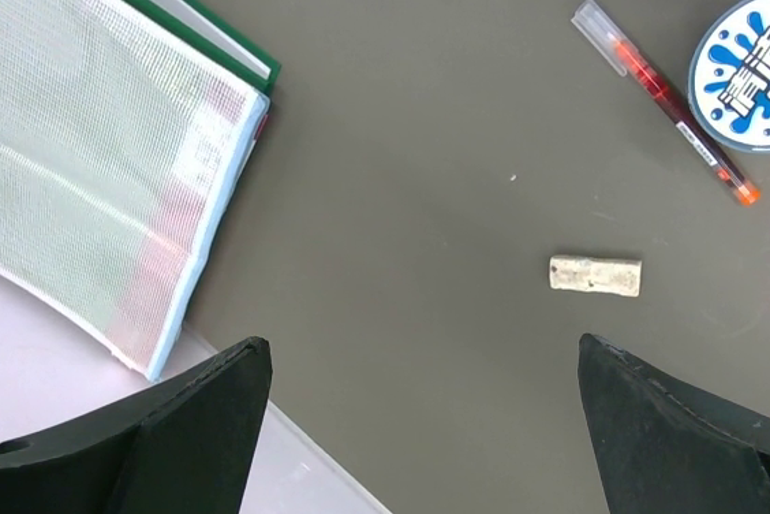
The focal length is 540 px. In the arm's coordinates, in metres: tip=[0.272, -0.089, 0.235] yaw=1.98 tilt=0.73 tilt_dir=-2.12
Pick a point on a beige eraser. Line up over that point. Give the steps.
Beige eraser: pixel (572, 272)
Where the gripper would land: (585, 219)
Gap right in the picture ~ -0.003 m
Gap up in the picture ~ -0.032 m
Picture right, in the arm's axes = (cos(yaw), sin(yaw)) = (cos(1.98), sin(1.98)) = (-0.398, 0.917)
Picture up, in the arm's axes = (-sin(yaw), cos(yaw)) = (-0.917, -0.398)
Move = gap right * picture right + gap up * picture up = -0.003 * (-0.398, 0.917) + (-0.032) * (-0.917, -0.398) = (0.031, 0.010) m
Target = tip + move = (0.272, -0.089) + (0.031, 0.010) = (0.303, -0.079) m
Distance to move = sqrt(0.031**2 + 0.010**2) = 0.033 m
Already lined up (within 0.02 m)? 0.033 >= 0.02, so no
